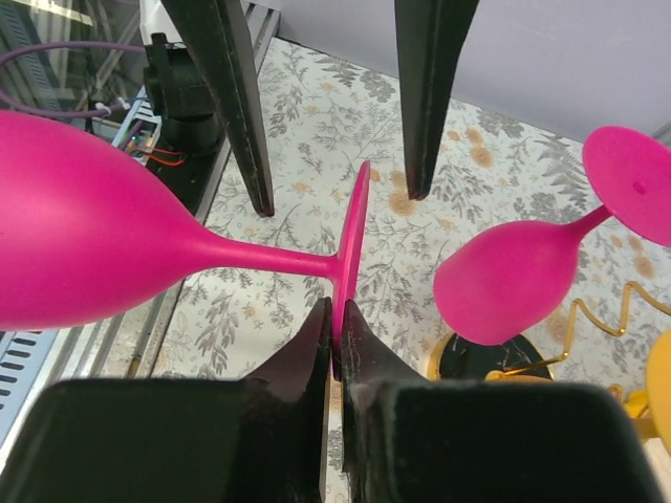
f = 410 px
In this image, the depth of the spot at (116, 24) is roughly 0.619 m.
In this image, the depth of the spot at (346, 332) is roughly 0.110 m.
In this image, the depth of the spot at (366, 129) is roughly 0.595 m.
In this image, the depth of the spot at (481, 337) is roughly 0.318 m.
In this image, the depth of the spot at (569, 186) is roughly 0.661 m.
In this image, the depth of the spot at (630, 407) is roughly 0.479 m.
